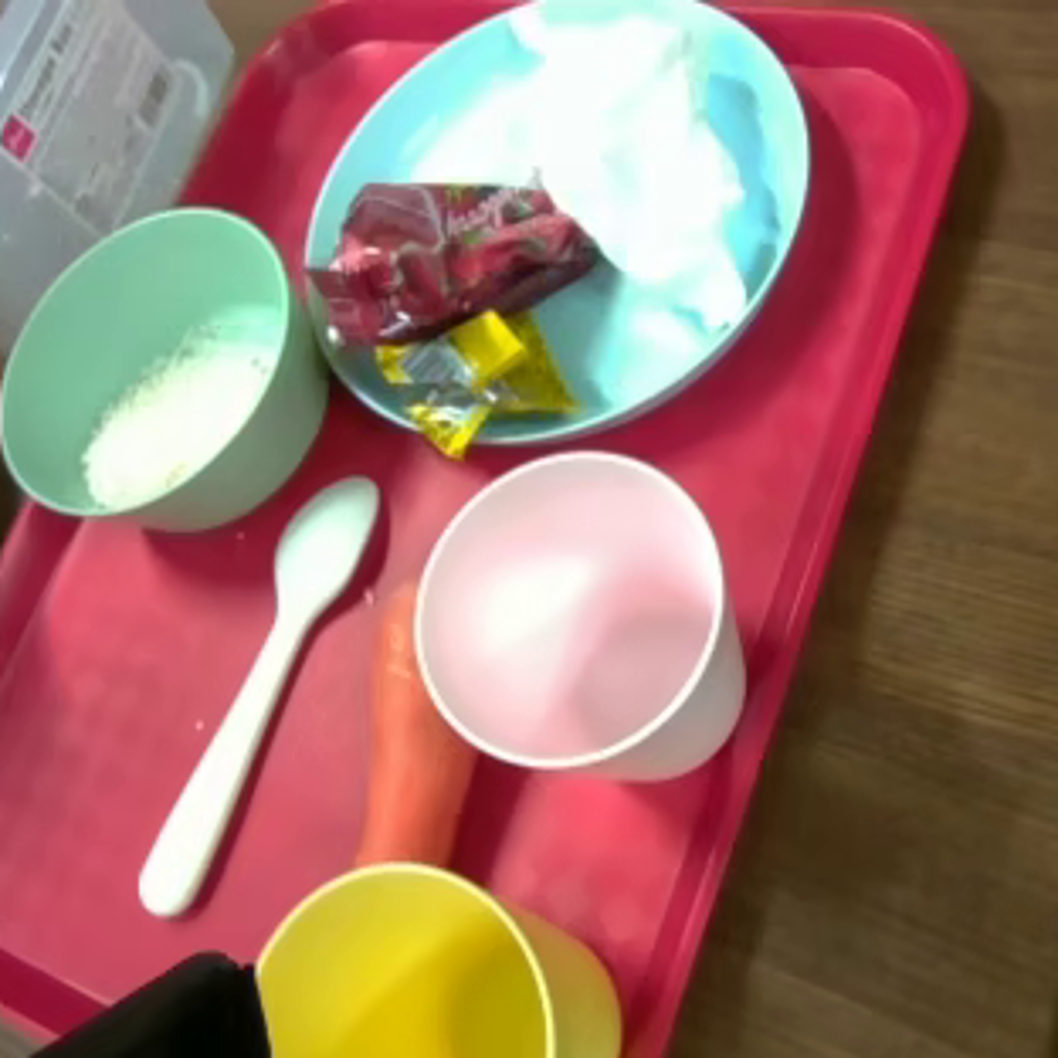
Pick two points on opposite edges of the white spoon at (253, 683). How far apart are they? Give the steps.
Actual size ≈ 15.5 cm
Endpoints: (146, 906), (353, 479)
Apparent size = √((353 − 146)² + (906 − 479)²) = 475 px
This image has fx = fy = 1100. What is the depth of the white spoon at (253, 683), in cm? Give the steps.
Distance = focal length × actual size / apparent size = 1100 × 15.5 / 475 = 35.9 cm
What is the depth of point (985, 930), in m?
0.288
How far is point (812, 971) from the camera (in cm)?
29.7
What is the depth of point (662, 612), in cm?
32.7
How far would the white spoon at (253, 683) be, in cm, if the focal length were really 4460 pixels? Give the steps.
Distance = focal length × actual size / apparent size = 4460 × 15.5 / 475 = 145.5 cm
